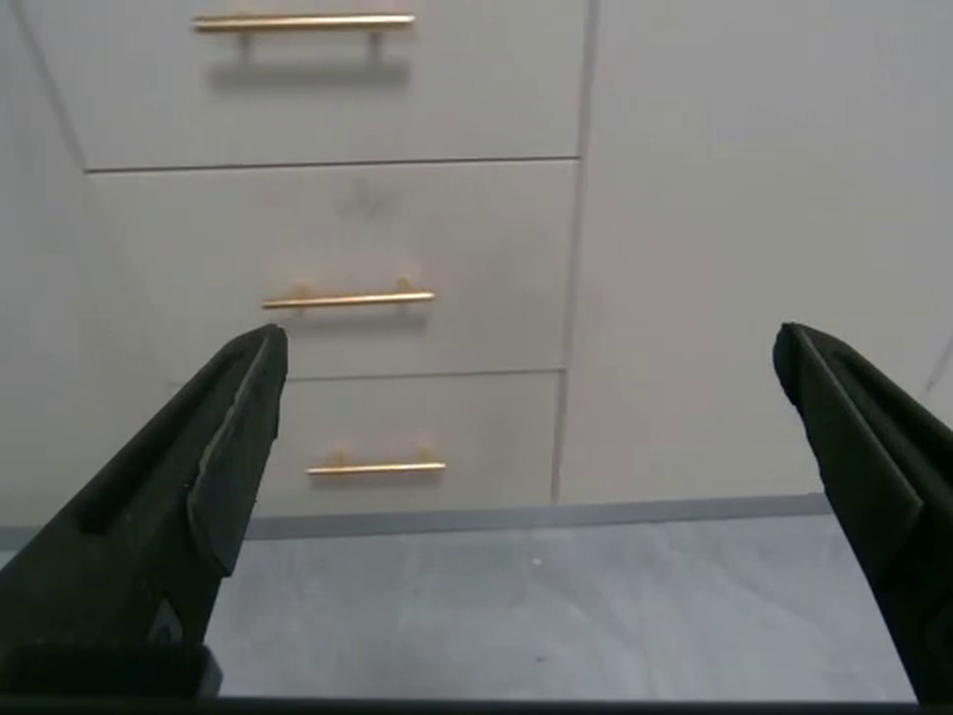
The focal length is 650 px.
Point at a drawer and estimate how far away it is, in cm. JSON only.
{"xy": [453, 88], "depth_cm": 50.4}
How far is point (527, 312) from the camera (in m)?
0.643
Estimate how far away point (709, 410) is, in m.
0.745
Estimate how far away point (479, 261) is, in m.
0.603
